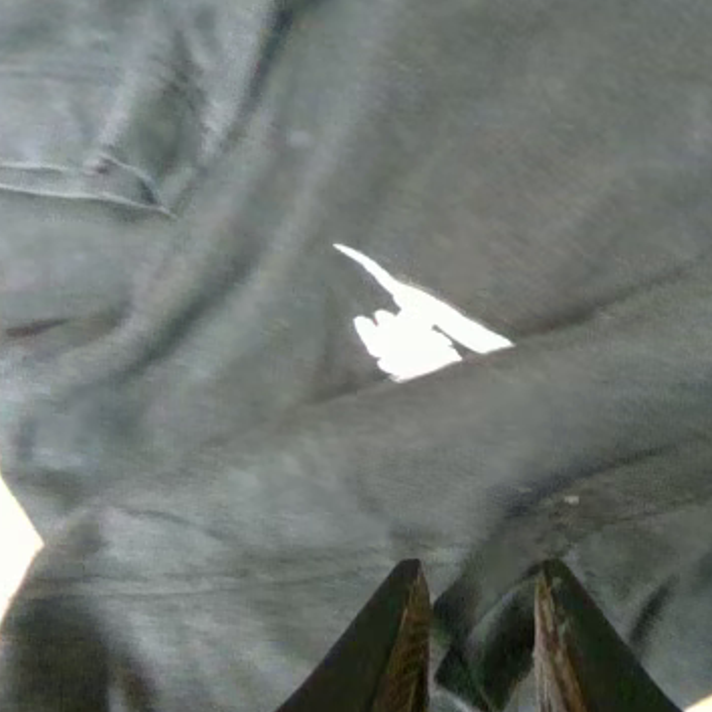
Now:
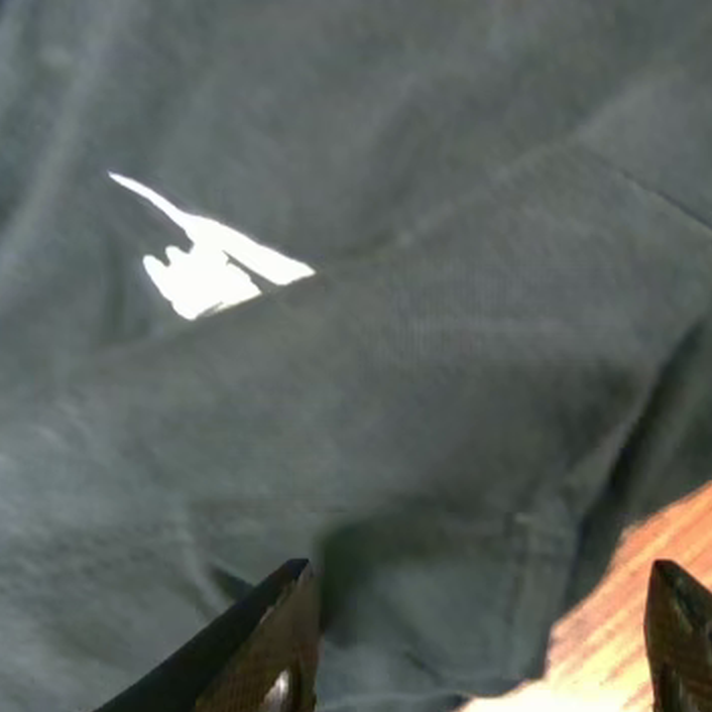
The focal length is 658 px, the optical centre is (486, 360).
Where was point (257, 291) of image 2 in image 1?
[457, 356]
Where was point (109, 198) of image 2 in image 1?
[333, 264]
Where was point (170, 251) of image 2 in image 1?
[379, 313]
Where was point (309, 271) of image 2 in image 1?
[507, 343]
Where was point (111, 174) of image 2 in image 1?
[336, 243]
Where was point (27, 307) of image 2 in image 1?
[257, 351]
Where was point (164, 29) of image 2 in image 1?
[392, 119]
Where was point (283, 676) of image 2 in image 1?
on the gripper
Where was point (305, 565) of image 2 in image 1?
on the gripper
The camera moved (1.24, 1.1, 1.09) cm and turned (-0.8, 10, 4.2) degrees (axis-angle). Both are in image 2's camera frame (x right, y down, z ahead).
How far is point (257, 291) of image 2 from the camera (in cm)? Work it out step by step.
Same point in image 1: (457, 356)
Lens distortion: small
With the camera's turn undone = (457, 356) rotated by (0.8, -10, -4.2) degrees = (339, 353)
Disparity in x = 339 - 257 = 82 px
Pixels from centre = 339 - 486 = -147 px
Depth = (focal length * move right - pixels from centre * move ahead) / disparity = (658 * 1.24 - (-147) * 1.09) / 82 = (815.92 - (-160.23)) / 82 = 976.15 / 82 = 11.9 cm
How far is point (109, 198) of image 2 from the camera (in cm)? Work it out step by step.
Same point in image 1: (333, 264)
Lens distortion: small
With the camera's turn undone = (333, 264) rotated by (0.8, -10, -4.2) degrees = (197, 265)
Disparity in x = 197 - 109 = 88 px
Pixels from centre = 197 - 486 = -289 px
Depth = (focal length * move right - pixels from centre * move ahead) / disparity = (658 * 1.24 - (-289) * 1.09) / 88 = (815.92 - (-315.01)) / 88 = 1130.93 / 88 = 12.9 cm
